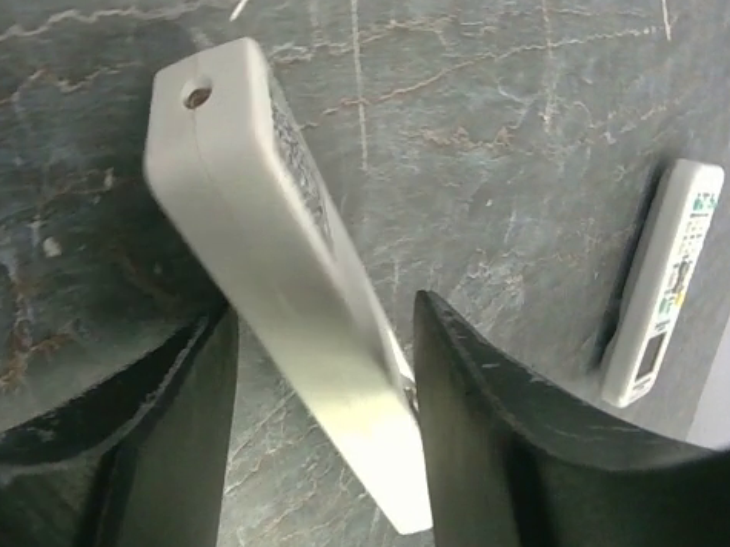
Input: What lateral correction lines the TCP up with the remote near (278, 261) in m?
Output: 0.008 m left
